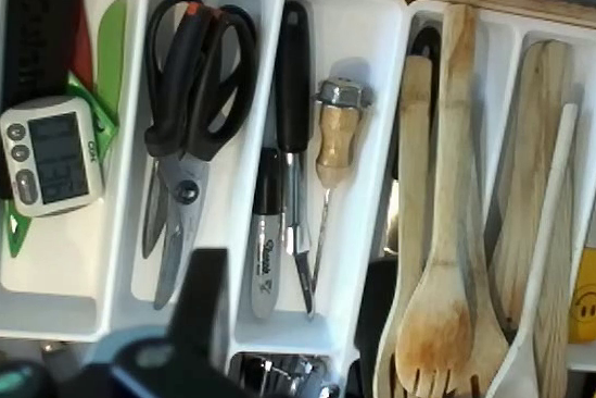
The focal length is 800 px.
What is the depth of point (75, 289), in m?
0.61
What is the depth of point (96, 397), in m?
0.11
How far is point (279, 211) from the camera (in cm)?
61.6
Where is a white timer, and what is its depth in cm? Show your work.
Location: (43, 126)
Endpoints: (40, 99), (62, 211)
Size in pixels = √((62 - 40)² + (211 - 99)²) = 114 px
Physical size ≈ 8.3 cm
Distance = focal length · physical size / size in pixels = 800 · 8.3 / 114 = 58.2 cm
